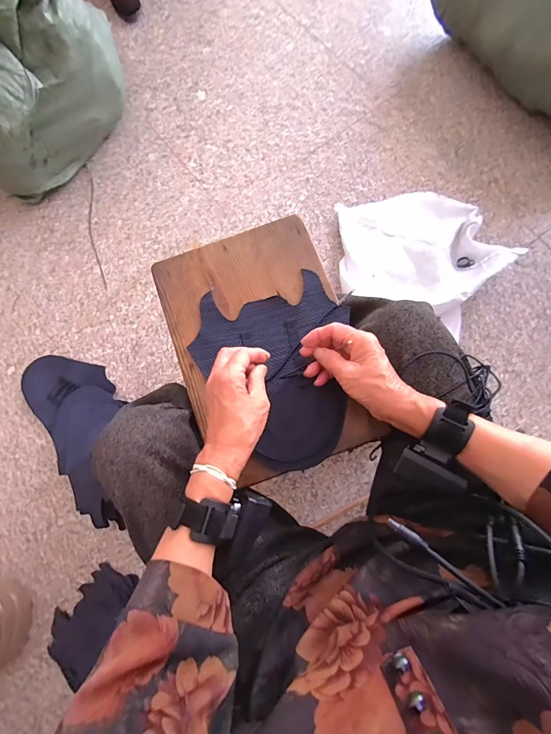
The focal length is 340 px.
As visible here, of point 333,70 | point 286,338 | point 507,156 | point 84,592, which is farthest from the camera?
point 333,70

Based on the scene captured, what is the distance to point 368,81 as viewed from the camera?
40.32 inches

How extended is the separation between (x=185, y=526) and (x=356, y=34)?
4.816ft

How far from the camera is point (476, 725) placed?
18.6cm

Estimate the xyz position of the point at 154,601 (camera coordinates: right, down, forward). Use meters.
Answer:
(-0.094, 0.181, 0.259)

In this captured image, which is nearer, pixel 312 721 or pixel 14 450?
pixel 312 721

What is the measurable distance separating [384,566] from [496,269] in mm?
734

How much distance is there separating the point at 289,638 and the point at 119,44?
160.2 centimetres

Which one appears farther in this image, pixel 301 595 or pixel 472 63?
pixel 472 63

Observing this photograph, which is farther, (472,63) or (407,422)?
(472,63)

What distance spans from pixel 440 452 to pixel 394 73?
1227mm

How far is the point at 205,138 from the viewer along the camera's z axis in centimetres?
100.3

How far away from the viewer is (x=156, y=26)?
43.40 inches

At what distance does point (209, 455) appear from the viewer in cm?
32.5

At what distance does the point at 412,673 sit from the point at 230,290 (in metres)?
0.420

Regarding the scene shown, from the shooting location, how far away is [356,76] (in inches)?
40.55

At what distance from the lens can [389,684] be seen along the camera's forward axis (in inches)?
8.86

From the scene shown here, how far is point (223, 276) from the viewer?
1.530 feet

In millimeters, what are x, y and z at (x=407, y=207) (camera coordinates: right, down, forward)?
(347, -421, 882)

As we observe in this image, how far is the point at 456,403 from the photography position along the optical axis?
32.2 cm

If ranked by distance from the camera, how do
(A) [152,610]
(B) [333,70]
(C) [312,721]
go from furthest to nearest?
(B) [333,70] → (A) [152,610] → (C) [312,721]

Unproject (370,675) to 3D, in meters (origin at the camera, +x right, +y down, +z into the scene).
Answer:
(0.066, 0.215, 0.234)

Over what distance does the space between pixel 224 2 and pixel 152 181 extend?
71.6cm
